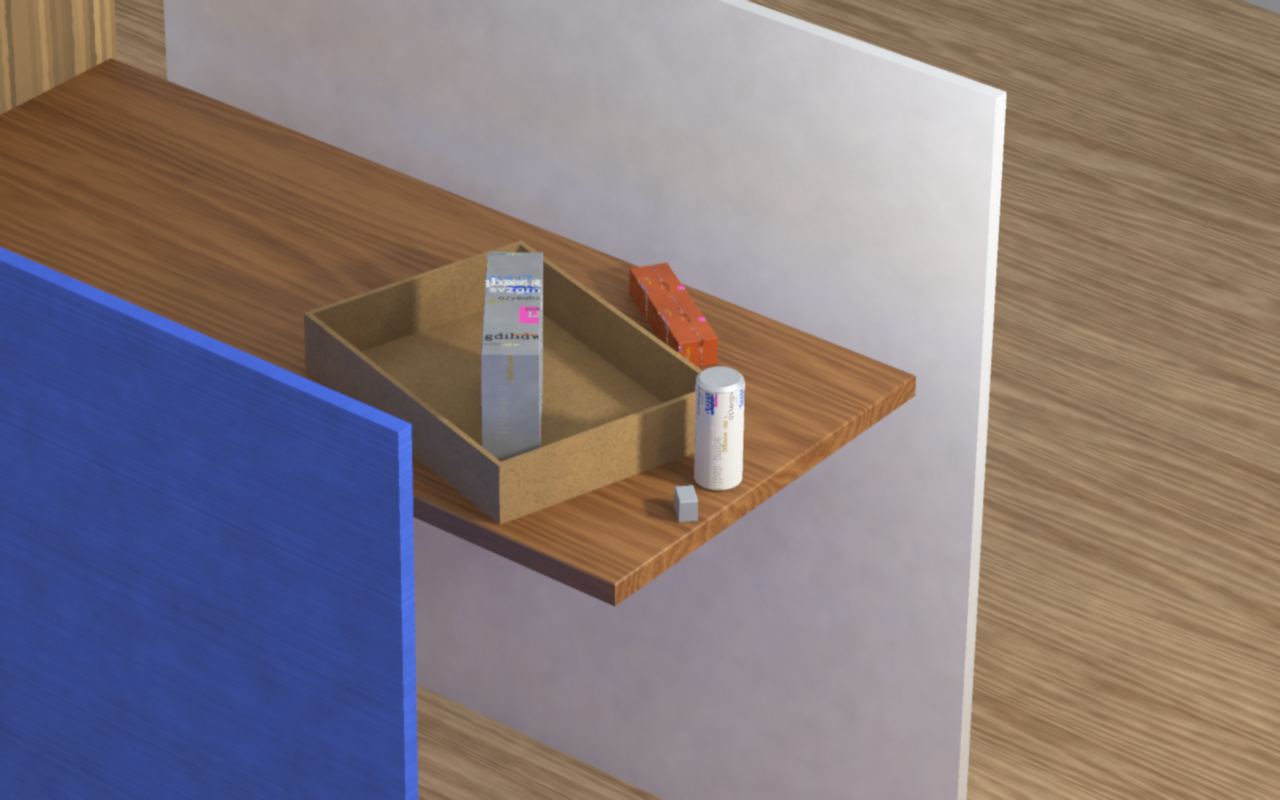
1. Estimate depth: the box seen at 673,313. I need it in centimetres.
545 cm
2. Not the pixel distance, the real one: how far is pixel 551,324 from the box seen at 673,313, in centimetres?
15 cm
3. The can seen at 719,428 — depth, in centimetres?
514 cm
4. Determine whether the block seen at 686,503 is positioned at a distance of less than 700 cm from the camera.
Yes
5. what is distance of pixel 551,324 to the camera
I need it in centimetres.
549 cm
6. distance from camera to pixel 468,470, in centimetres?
515 cm
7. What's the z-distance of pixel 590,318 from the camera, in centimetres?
542 cm
